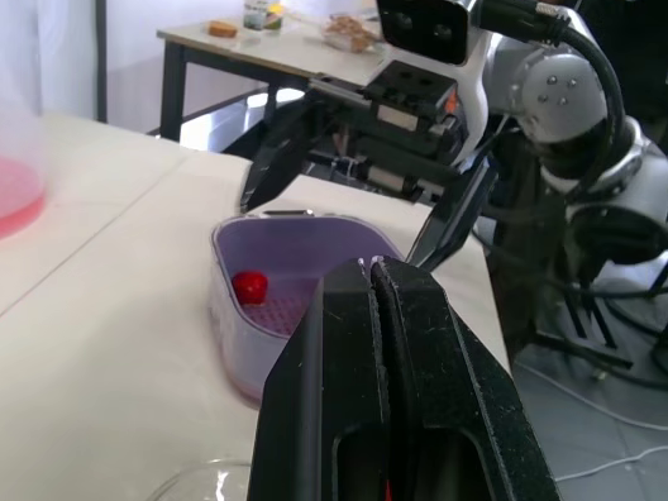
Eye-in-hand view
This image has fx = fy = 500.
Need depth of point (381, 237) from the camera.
Roughly 15.8 in from the viewpoint.

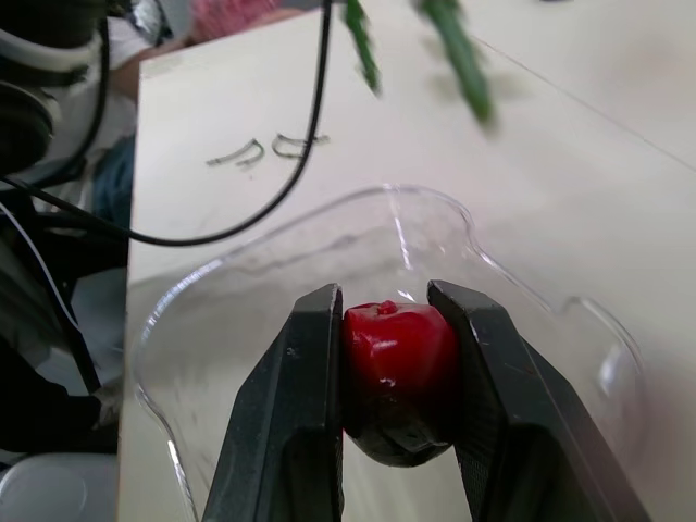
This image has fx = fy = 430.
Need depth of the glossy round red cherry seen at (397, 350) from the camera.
Roughly 2.7 in from the viewpoint.

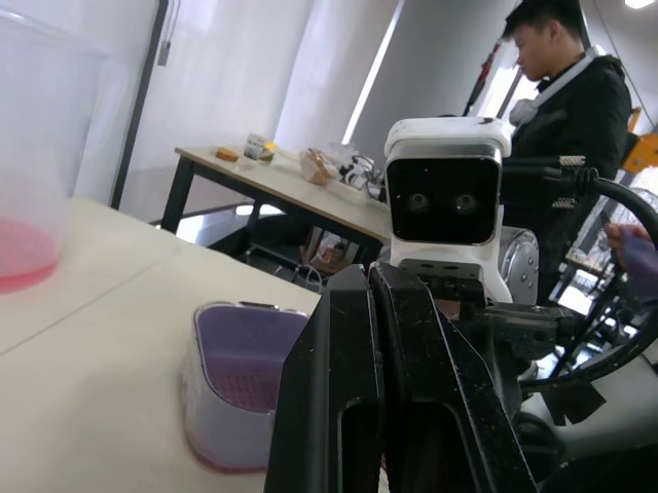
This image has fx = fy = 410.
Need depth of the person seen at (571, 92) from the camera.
Roughly 38.2 in from the viewpoint.

